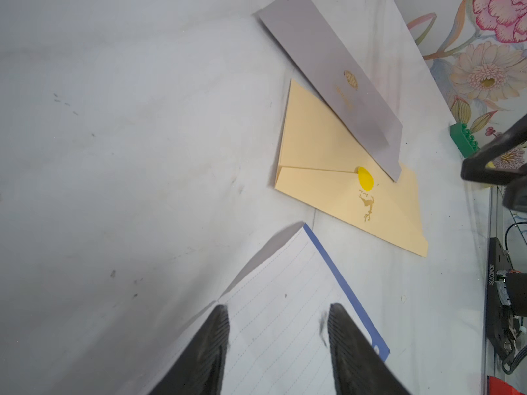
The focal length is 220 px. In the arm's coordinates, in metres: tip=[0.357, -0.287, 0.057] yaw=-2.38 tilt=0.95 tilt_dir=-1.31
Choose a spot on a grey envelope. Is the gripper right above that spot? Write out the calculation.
Grey envelope: pixel (329, 78)
Going straight down, the gripper lands at: (237, 305)
Gap right in the picture: about 0.095 m
Gap up in the picture: about 0.207 m
Picture right, in the arm's axes = (cos(yaw), sin(yaw)) = (cos(-2.38), sin(-2.38)) = (-0.724, -0.690)
Picture up, in the arm's axes = (-sin(yaw), cos(yaw)) = (0.690, -0.724)
Move = gap right * picture right + gap up * picture up = 0.095 * (-0.724, -0.690) + 0.207 * (0.690, -0.724) = (0.074, -0.215) m
New position = tip + move = (0.357, -0.287) + (0.074, -0.215) = (0.431, -0.502) m
Distance to move = sqrt(0.074^2 + (-0.215)^2) = 0.227 m
Lined up (within 0.02 m)? 0.227 >= 0.02, so no
